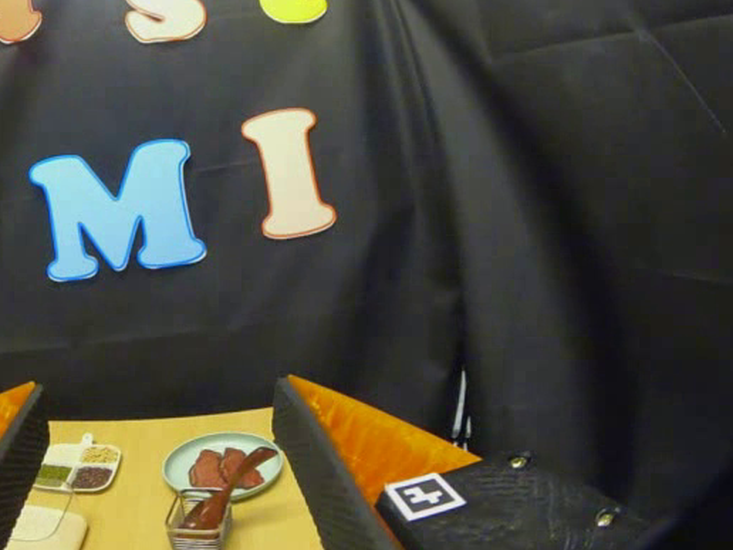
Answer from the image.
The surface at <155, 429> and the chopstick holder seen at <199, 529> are 38.3 centimeters apart.
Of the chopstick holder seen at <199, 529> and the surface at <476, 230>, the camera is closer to the chopstick holder seen at <199, 529>.
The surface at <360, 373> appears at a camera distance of 105.7 centimeters.
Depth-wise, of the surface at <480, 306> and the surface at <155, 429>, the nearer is the surface at <155, 429>.
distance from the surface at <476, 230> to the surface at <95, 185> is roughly 77.9 centimeters
